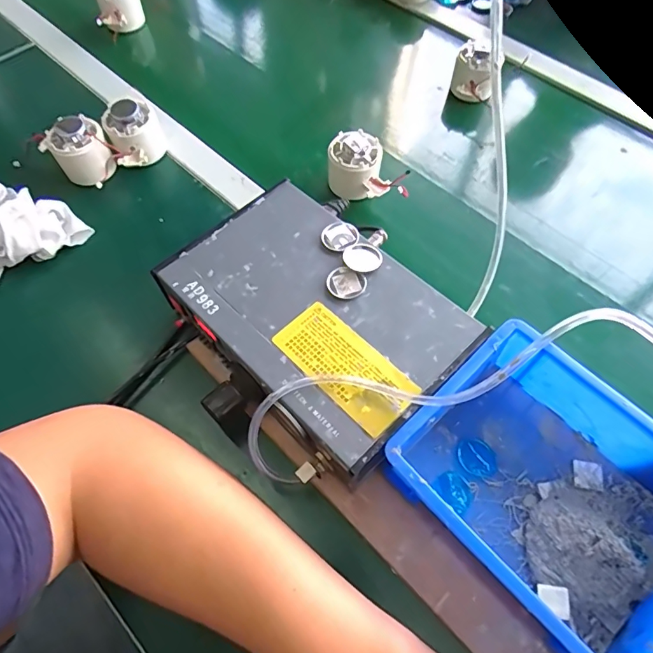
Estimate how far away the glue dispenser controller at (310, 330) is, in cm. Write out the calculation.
Endpoints: (158, 265), (381, 459)
True size ~ 24.5 cm
Size in the image = sqrt((381 - 158)**2 + (459 - 265)**2) = 296 px
Focal length ~ 460 px
Distance = focal length * true size / size in the image = 460 * 24.5 / 296 = 38.1 cm
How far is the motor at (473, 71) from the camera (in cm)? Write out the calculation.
Endpoints: (471, 39), (471, 103)
True size ~ 7.9 cm
Size in the image = 103 - 39 = 64 px
Distance = focal length * true size / size in the image = 460 * 7.9 / 64 = 56.8 cm
